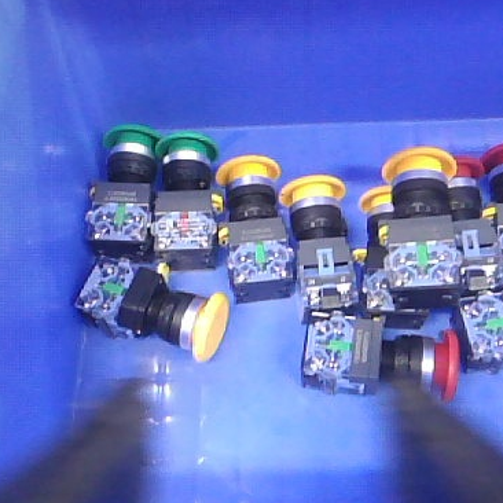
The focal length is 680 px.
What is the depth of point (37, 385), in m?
0.311
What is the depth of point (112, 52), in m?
0.371
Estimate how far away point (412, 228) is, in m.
0.338
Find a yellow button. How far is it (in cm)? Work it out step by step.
Pixel: (212, 319)
Opposite edges: (198, 360), (221, 293)
Size in the image = sqrt((221 - 198)^2 + (360 - 293)^2) = 71 px
Physical size ≈ 3.6 cm
Depth = focal length * physical size / size in the image = 680 * 3.6 / 71 = 34.5 cm
